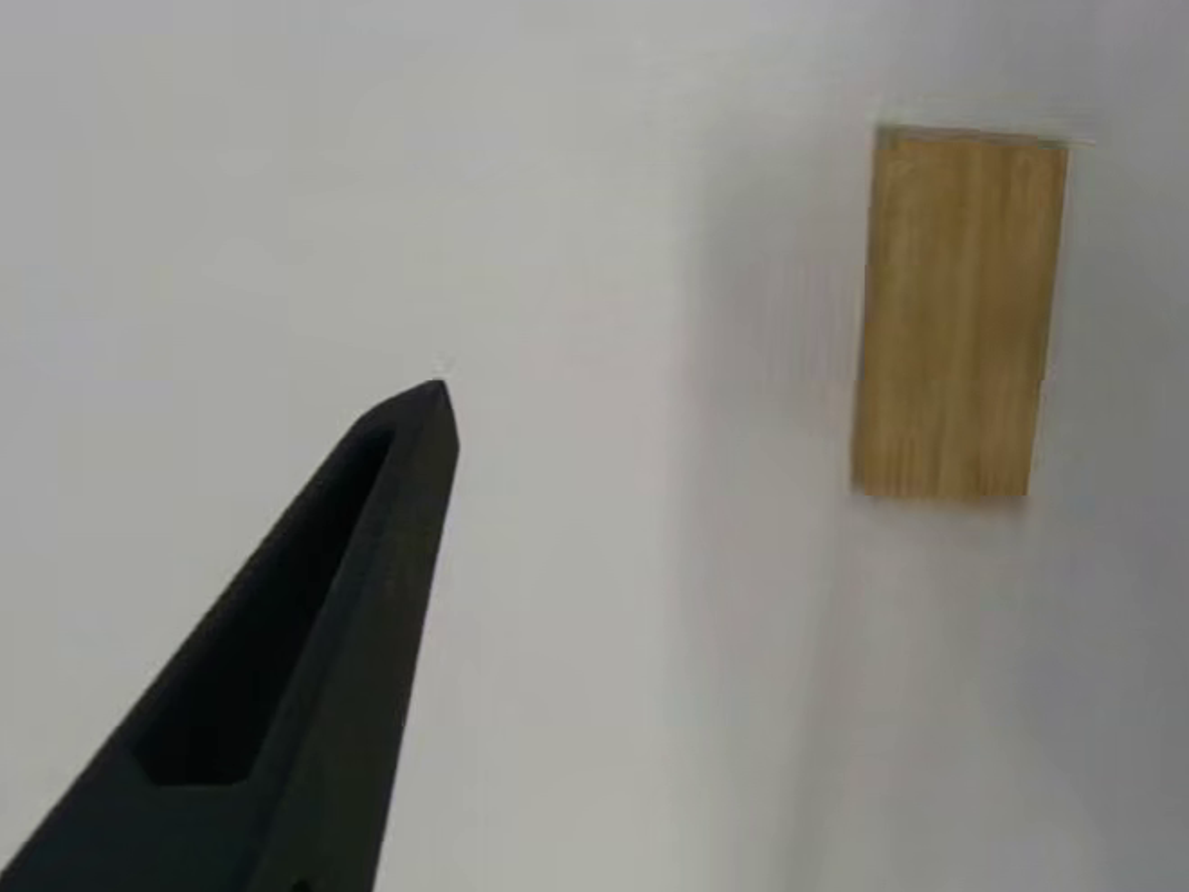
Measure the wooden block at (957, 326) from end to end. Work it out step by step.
Real size ~ 5.8 cm
Opposite edges: (944, 497), (973, 132)
Size in the image = sqrt((973 - 944)**2 + (497 - 132)**2) = 366 px
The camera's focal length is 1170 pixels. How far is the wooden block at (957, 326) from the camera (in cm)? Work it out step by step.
Distance = focal length * real size / size in the image = 1170 * 5.8 / 366 = 18.5 cm
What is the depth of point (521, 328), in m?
0.216
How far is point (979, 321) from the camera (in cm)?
18.3
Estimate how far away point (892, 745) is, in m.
0.237
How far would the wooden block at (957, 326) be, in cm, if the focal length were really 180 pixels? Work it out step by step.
Distance = focal length * real size / size in the image = 180 * 5.8 / 366 = 2.9 cm
